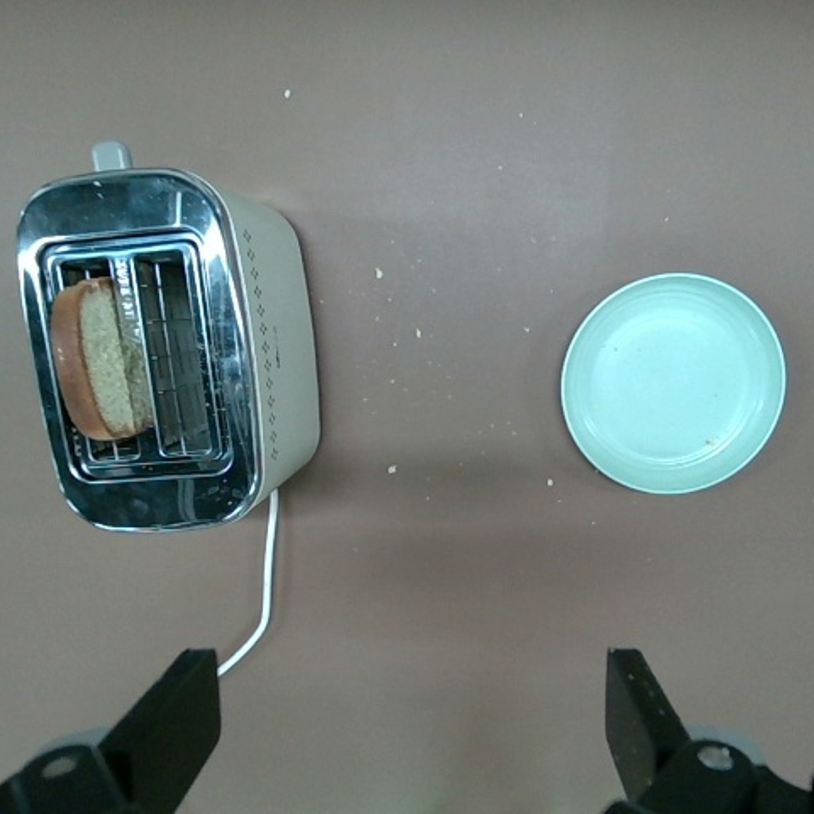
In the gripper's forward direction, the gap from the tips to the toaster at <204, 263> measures 280 millimetres.
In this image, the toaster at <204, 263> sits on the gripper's left.
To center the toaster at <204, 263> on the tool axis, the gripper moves 156 millimetres to the left and 137 millimetres up.
